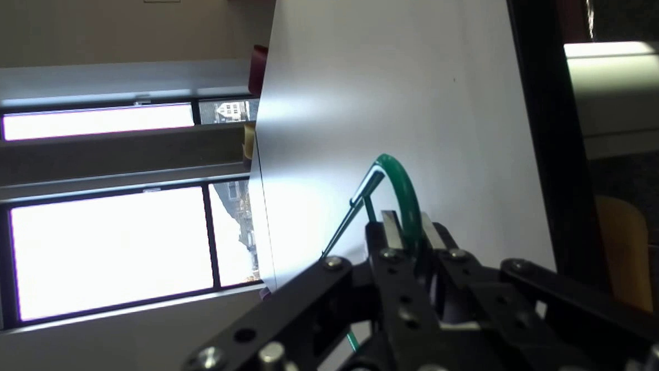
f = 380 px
I want to know how far the surface at (50, 112) is from the camera. [m] No need to be exact.
3.3
What distance separates the surface at (488, 325) from the camera, in m? No need to be exact.
0.1
Determine the distance from the surface at (488, 325) to the surface at (50, 112). [m] No need to be exact.
4.1
